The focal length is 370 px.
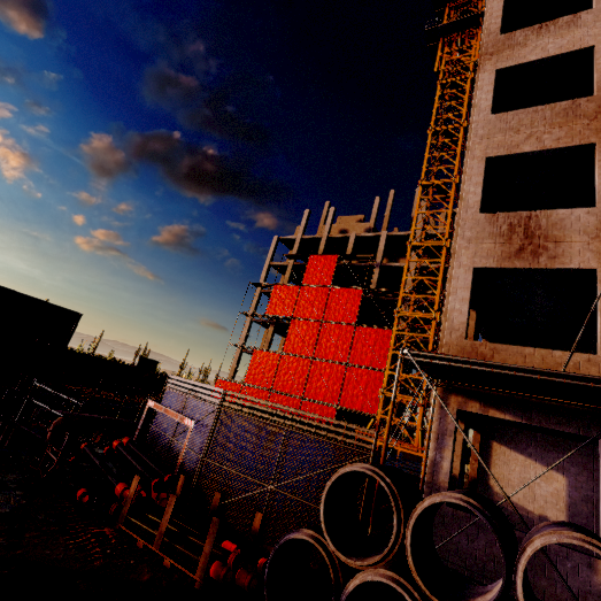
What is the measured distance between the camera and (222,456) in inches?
338

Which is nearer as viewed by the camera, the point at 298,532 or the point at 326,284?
the point at 298,532

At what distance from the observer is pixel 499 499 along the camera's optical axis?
14653 millimetres

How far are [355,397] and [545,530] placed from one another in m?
30.6

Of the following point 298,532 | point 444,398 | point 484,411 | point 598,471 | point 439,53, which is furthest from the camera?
point 439,53

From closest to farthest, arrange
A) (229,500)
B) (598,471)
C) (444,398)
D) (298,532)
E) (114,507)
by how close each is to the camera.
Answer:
(298,532)
(114,507)
(229,500)
(444,398)
(598,471)

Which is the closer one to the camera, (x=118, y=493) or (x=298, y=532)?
(x=298, y=532)

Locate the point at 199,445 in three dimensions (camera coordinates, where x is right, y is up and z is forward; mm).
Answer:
(-2399, -3454, 9282)

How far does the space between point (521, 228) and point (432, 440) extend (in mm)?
6359

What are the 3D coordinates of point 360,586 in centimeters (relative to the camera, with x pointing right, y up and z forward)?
(81, -374, 506)

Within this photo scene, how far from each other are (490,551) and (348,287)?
31.9 meters

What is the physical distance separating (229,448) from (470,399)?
5.97 m

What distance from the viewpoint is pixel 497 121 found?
38.3 feet

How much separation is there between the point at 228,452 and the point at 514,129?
12660 mm

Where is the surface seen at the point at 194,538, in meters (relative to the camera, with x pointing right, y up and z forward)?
(-1.71, -3.89, 6.45)

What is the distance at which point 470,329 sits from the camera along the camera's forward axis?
13.3m

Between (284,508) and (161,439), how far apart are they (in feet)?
16.8

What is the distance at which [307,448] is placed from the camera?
298 inches

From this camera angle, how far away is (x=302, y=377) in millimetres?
37922

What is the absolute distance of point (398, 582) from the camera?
4.61 metres

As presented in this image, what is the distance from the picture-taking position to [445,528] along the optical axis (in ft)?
28.2

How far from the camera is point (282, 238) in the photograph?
50.4 metres

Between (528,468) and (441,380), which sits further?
(528,468)
